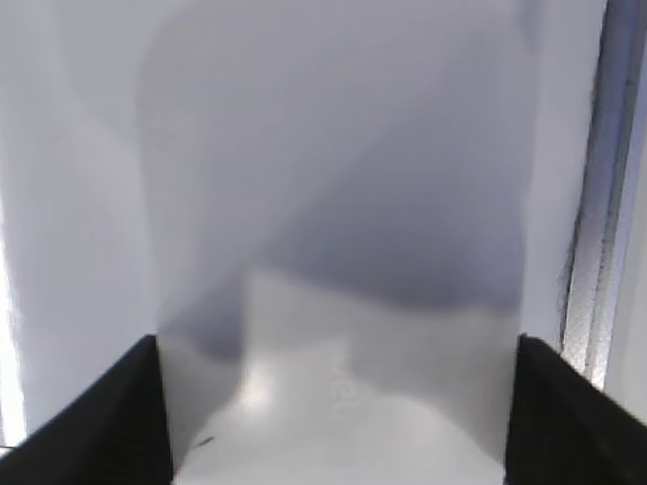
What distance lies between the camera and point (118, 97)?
25.0 cm

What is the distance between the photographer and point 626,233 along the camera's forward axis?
24.6 cm

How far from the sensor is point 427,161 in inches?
4.09

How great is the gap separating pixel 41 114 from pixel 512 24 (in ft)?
0.588

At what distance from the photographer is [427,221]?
0.106m

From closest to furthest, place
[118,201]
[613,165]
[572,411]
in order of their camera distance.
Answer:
[572,411], [613,165], [118,201]

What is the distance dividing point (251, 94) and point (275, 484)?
0.231ft

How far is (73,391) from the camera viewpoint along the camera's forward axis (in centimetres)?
29.1

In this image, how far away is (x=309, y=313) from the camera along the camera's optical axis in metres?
0.109

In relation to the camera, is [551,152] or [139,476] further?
[551,152]

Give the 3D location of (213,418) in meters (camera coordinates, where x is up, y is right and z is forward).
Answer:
(-0.031, -0.019, 0.116)

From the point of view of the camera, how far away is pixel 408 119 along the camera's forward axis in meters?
0.103

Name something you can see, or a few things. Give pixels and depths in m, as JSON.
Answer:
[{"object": "eraser", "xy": [336, 238], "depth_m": 0.106}]

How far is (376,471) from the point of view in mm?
119

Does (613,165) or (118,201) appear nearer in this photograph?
(613,165)

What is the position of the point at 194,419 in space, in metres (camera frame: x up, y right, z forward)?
(-0.031, -0.023, 0.117)

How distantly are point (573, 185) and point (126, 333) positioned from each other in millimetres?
191
